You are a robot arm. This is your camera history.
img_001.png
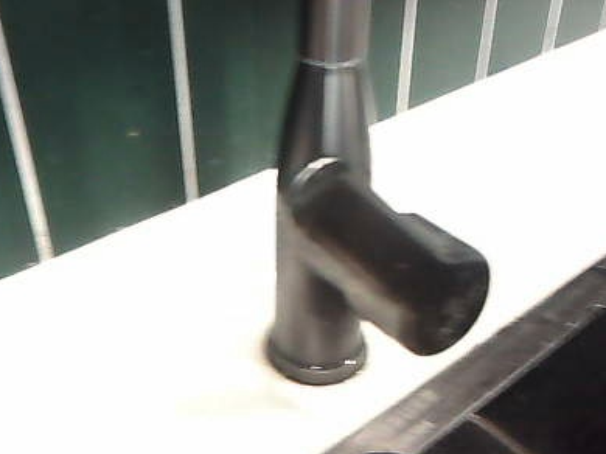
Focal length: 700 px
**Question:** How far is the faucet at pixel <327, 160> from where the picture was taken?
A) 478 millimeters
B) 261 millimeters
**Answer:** B

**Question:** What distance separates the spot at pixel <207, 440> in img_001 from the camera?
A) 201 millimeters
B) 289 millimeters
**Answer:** B

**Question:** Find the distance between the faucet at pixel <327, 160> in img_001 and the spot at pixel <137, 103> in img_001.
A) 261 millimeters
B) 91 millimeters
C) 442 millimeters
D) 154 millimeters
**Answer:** B

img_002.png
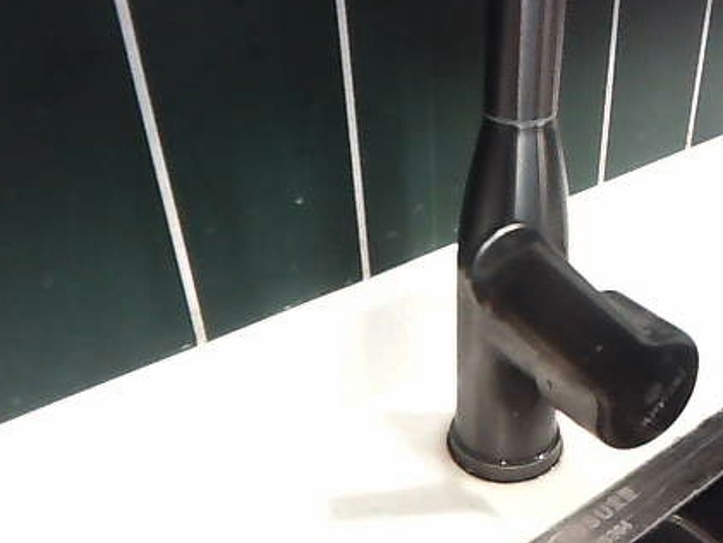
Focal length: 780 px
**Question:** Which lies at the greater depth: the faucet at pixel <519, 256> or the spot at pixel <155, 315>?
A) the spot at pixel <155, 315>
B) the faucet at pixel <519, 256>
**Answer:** A

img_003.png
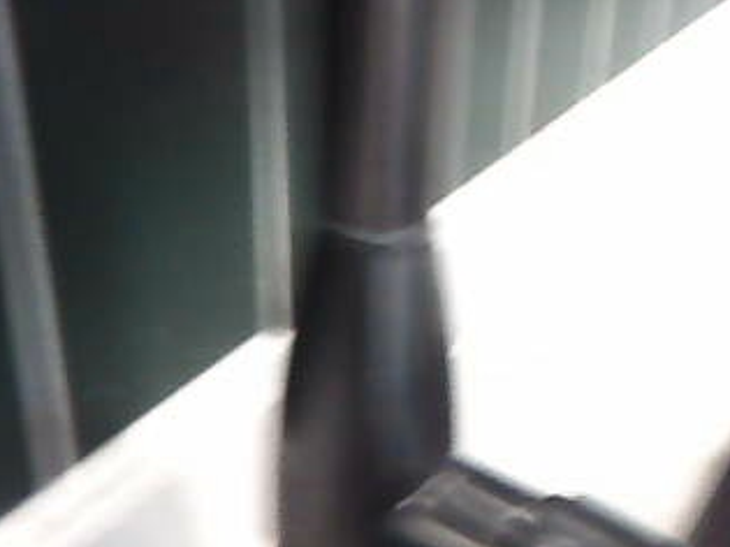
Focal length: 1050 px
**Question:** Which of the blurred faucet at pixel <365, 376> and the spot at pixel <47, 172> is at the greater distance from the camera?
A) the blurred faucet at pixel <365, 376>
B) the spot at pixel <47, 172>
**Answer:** B

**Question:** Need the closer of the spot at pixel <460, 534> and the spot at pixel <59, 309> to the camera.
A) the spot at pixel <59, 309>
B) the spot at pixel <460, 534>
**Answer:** B

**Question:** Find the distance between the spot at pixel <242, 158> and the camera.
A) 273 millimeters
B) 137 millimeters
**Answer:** A

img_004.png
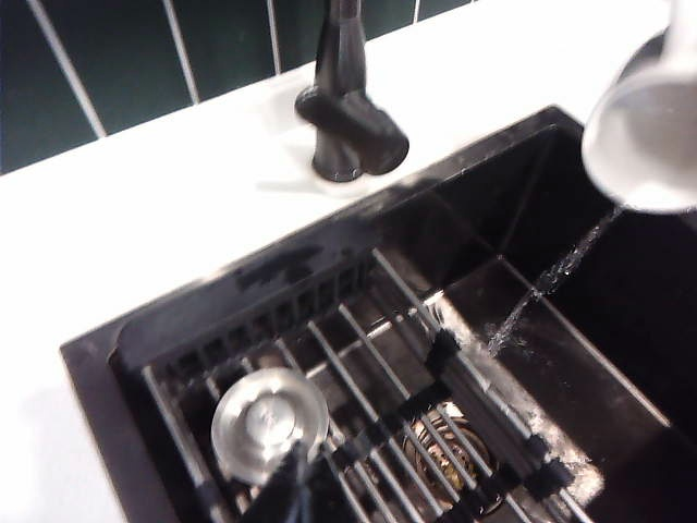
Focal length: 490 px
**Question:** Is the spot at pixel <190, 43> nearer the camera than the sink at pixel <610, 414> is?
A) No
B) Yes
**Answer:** B

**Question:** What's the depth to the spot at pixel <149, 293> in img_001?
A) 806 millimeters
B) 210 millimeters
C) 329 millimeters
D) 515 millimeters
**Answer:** C

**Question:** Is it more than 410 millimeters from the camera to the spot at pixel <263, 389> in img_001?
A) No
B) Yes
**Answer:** A

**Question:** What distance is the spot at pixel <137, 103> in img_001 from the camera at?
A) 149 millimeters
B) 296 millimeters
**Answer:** B

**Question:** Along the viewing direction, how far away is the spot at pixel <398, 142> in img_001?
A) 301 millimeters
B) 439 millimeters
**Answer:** B

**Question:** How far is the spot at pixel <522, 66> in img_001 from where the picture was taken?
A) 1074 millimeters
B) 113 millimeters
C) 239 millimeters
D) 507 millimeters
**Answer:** D

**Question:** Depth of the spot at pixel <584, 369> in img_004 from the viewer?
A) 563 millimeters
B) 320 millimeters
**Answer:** A

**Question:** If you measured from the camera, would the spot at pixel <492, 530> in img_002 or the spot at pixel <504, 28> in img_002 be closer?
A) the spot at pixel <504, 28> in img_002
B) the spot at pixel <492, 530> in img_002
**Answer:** A

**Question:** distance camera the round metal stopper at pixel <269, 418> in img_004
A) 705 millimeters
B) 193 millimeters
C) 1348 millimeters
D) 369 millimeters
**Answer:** D

